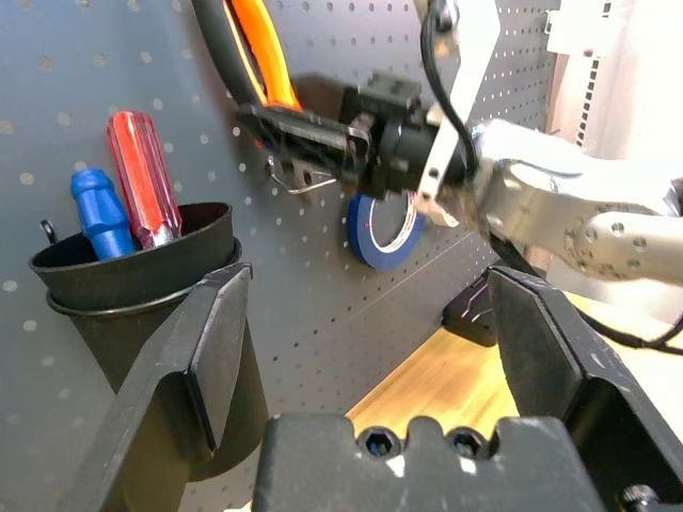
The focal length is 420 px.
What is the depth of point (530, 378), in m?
0.096
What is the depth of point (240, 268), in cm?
11.5
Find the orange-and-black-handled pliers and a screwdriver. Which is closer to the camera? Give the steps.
Orange-and-black-handled pliers: pixel (238, 29), depth ≈ 26.1 cm
Screwdriver: pixel (131, 132), depth ≈ 20.6 cm
Comparison: 20.6 < 26.1
Closer to the camera: screwdriver
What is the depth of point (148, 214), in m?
0.205
